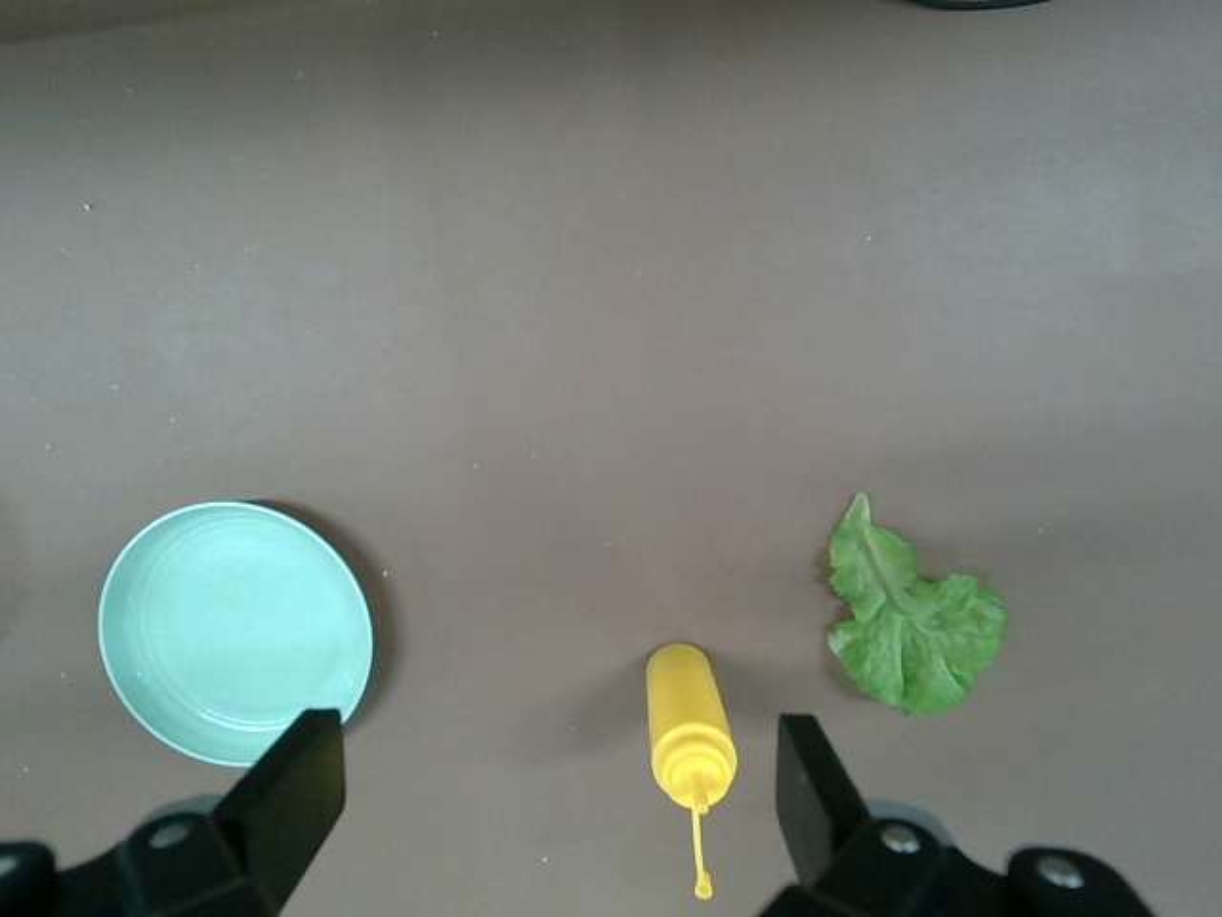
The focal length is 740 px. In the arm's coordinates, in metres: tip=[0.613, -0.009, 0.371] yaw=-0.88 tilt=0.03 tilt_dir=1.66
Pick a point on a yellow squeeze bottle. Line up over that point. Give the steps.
Yellow squeeze bottle: at (690, 730)
Where the gripper would land: (611, 495)
Offset right in the image ≈ 0.046 m
Offset up in the image ≈ -0.116 m
Image right, in the arm's axes = (cos(yaw), sin(yaw)) = (cos(-0.88), sin(-0.88)) = (0.637, -0.771)
Image up, in the arm's axes = (-sin(yaw), cos(yaw)) = (0.771, 0.637)
Move = offset right × image right + offset up × image up = 0.046 × (0.637, -0.771) + (-0.116) × (0.771, 0.637) = (-0.060, -0.109) m
Goal = tip + move = (0.613, -0.009) + (-0.060, -0.109) = (0.553, -0.118) m
Length of the move = √((-0.060)² + (-0.109)²) = 0.124 m
Lined up already (within 0.02 m)? 0.124 ≥ 0.02, so no
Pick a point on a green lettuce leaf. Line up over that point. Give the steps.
Green lettuce leaf: at (919, 639)
Where the gripper would land: (611, 495)
Offset right in the image ≈ 0.221 m
Offset up in the image ≈ -0.108 m
Image right, in the arm's axes = (cos(yaw), sin(yaw)) = (cos(-0.88), sin(-0.88)) = (0.637, -0.771)
Image up, in the arm's axes = (-sin(yaw), cos(yaw)) = (0.771, 0.637)
Move = offset right × image right + offset up × image up = 0.221 × (0.637, -0.771) + (-0.108) × (0.771, 0.637) = (0.058, -0.239) m
Goal = tip + move = (0.613, -0.009) + (0.058, -0.239) = (0.671, -0.248) m
Length of the move = √(0.058² + (-0.239)²) = 0.246 m
Lined up already (within 0.02 m)? 0.246 ≥ 0.02, so no
